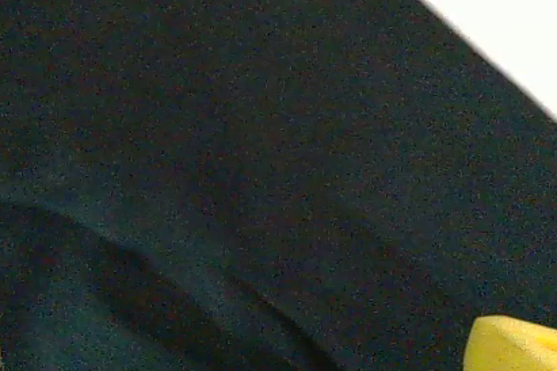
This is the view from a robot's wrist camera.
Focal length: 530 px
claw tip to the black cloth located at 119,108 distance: 11.9 centimetres.
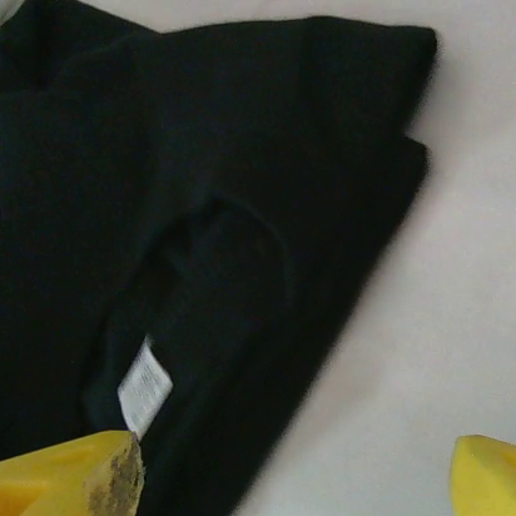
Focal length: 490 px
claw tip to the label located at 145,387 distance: 9.9 centimetres.
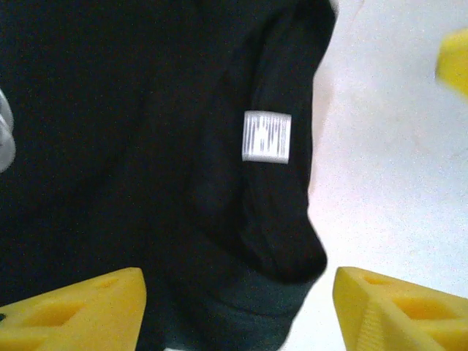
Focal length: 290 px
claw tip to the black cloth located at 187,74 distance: 12.2 centimetres.
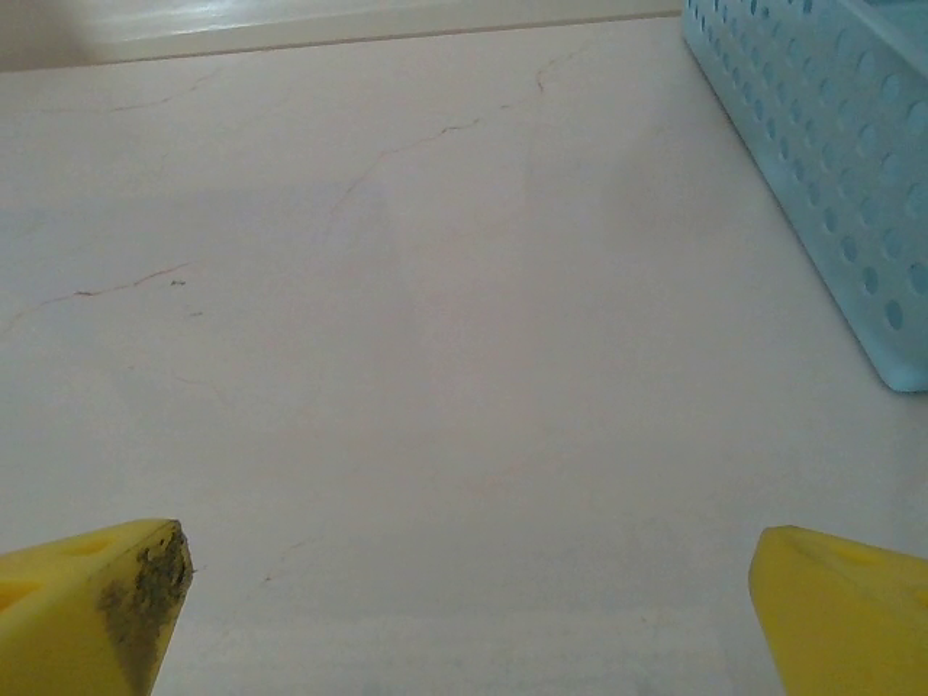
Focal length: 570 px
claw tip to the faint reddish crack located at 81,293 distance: 23.0 centimetres.
